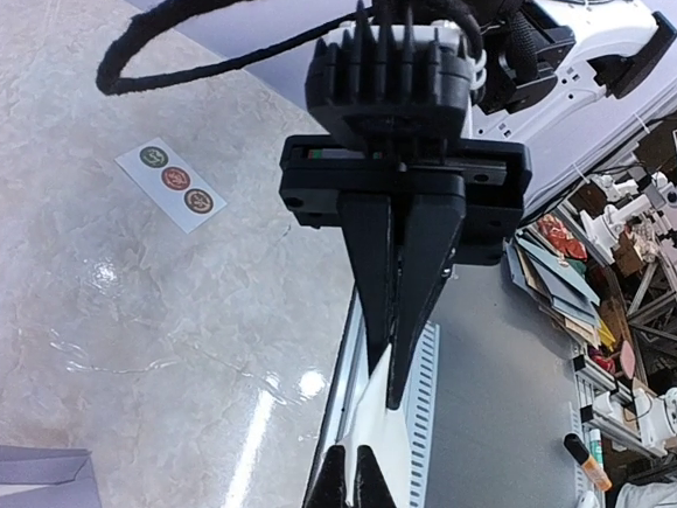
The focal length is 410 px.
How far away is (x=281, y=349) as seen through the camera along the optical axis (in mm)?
377

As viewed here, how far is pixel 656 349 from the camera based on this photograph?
9.029 feet

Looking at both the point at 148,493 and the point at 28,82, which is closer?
the point at 148,493

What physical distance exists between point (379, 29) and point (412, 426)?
409 millimetres

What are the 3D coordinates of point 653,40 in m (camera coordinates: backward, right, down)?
(-0.270, 0.293, -0.201)

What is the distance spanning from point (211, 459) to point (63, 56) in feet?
1.599

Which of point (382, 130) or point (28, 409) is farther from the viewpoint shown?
point (28, 409)

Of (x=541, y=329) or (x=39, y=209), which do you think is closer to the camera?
(x=39, y=209)

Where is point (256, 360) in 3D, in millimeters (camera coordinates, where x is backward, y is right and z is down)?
(-355, -73, 94)

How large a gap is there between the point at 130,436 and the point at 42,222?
196mm

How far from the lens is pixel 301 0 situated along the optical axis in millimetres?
544

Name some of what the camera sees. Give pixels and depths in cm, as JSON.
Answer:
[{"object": "letter", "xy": [381, 406], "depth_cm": 13.2}]

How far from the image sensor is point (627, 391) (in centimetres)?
75.2

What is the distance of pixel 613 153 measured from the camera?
0.606 m

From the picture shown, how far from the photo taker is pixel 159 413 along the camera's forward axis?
28.0 centimetres

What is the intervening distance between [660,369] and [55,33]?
4069 mm

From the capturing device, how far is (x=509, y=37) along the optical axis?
20.5cm

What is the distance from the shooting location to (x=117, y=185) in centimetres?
36.2
